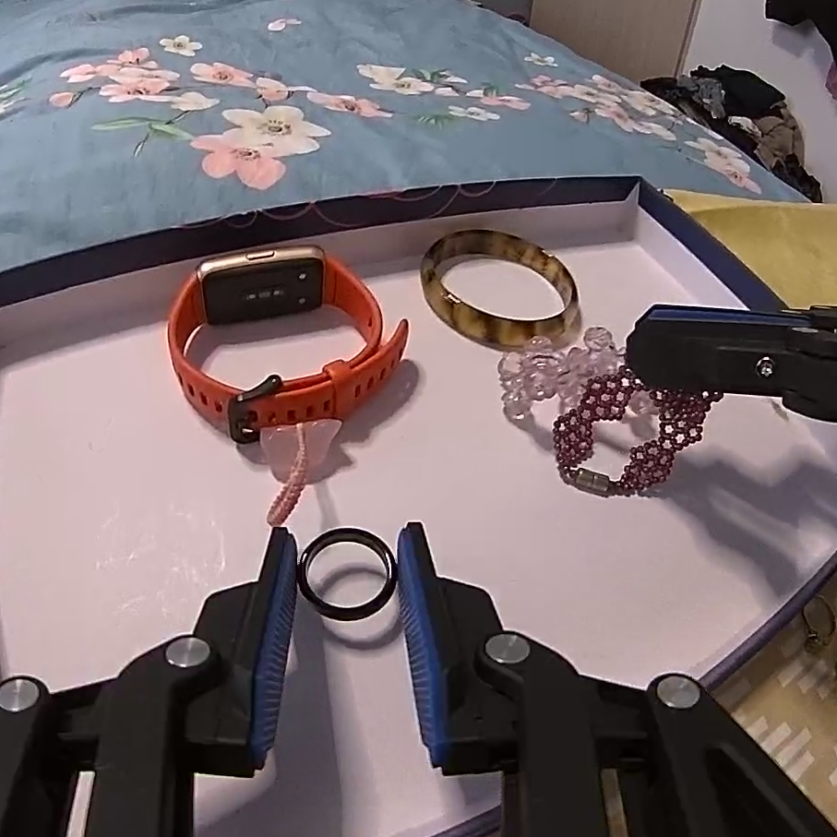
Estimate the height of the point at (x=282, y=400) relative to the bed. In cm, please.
1.6 cm
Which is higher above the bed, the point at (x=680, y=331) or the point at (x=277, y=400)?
the point at (x=680, y=331)
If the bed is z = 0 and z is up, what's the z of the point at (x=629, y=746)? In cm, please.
5.5 cm
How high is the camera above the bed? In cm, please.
13.2 cm
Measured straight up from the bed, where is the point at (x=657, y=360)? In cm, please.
4.1 cm
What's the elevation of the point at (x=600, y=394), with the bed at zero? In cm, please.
1.5 cm
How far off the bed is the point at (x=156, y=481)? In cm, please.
0.0 cm
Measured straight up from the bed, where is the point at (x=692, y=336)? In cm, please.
5.2 cm
